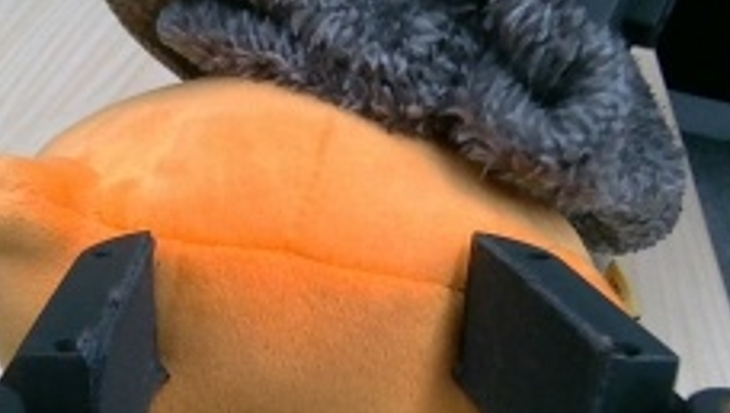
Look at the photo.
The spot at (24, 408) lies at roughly 0.062 meters from the camera.
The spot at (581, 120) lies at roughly 0.115 meters from the camera.
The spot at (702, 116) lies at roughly 1.421 meters from the camera.
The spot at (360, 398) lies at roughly 0.096 meters from the camera.
